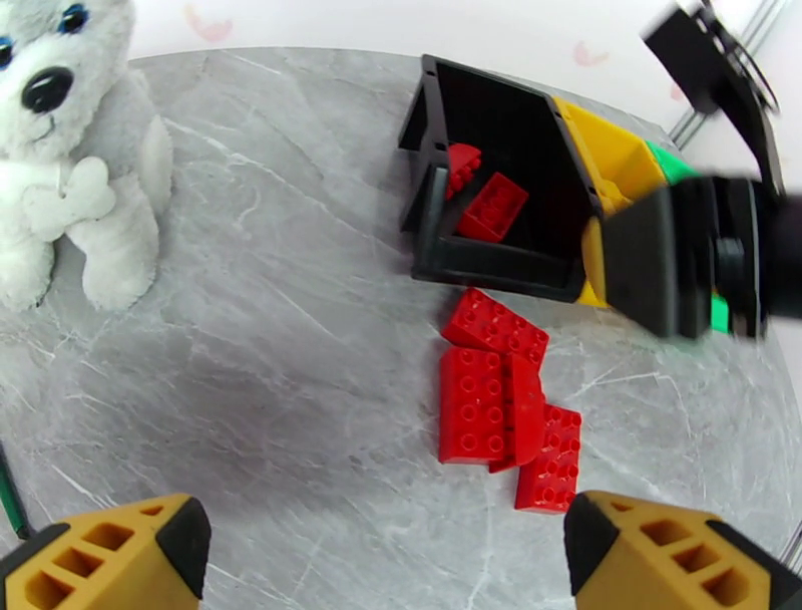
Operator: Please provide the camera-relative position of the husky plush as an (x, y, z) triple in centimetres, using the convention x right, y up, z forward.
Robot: (-14.6, 5.3, 15.3)
